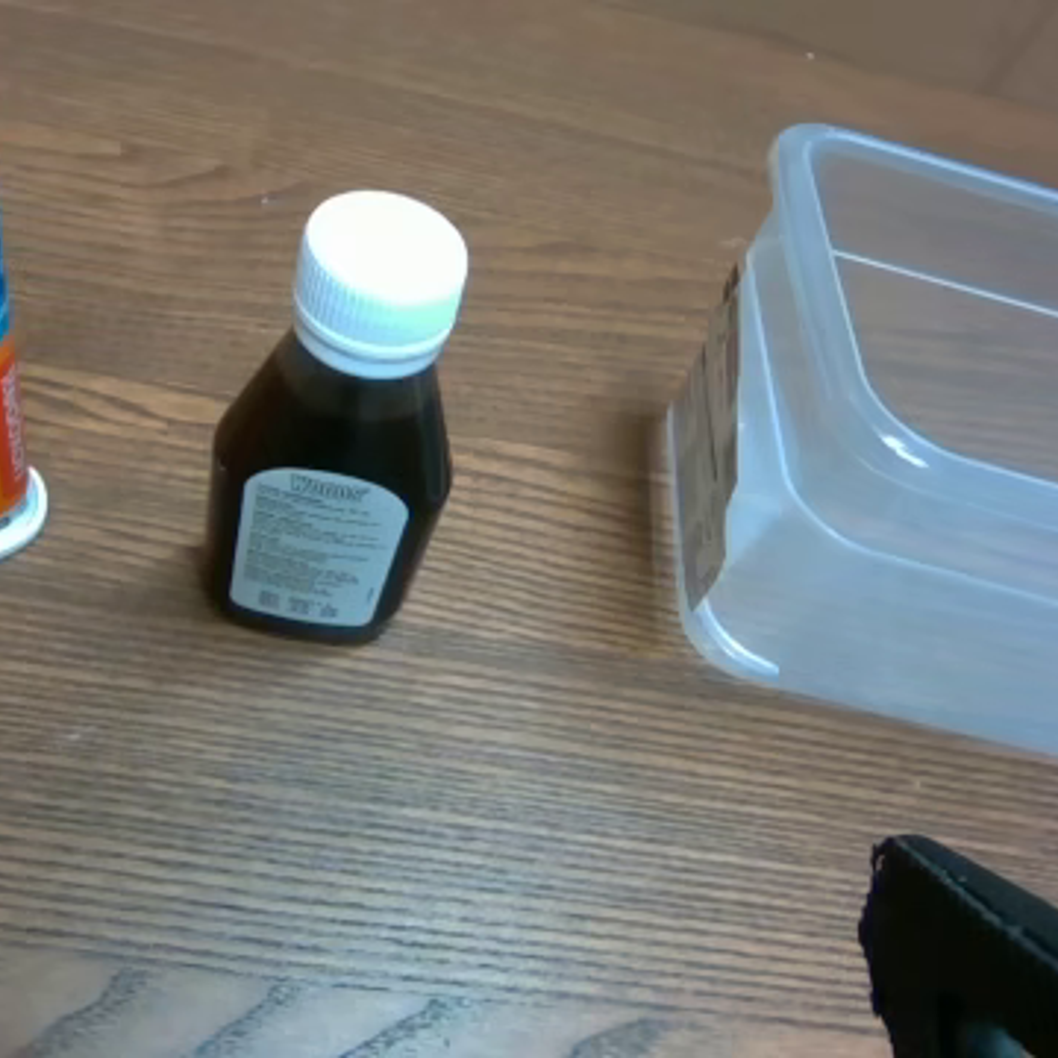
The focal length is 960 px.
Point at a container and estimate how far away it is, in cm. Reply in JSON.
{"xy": [915, 553], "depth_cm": 20.8}
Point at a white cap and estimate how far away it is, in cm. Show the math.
Position in the image: (386, 251)
Opposite edges: (358, 375), (398, 195)
Size in pixels = √((398 - 358)² + (375 - 195)²) = 184 px
True size ≈ 3.4 cm
Distance from the camera = focal length × true size / size in pixels = 960 × 3.4 / 184 = 17.7 cm
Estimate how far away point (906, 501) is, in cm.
19.4
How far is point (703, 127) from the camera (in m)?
0.465
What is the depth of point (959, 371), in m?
0.312
